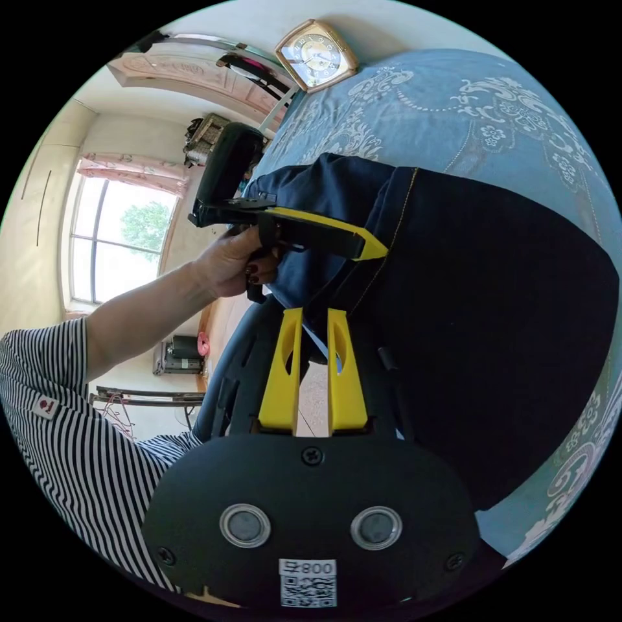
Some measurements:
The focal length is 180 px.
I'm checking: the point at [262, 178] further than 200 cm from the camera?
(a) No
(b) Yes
a
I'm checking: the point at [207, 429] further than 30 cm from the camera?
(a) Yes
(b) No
a
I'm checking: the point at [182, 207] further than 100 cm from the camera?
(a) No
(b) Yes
b
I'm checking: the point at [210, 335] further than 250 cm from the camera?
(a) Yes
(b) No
a
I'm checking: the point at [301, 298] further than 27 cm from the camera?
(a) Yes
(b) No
a
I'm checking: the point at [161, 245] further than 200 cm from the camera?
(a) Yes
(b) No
a
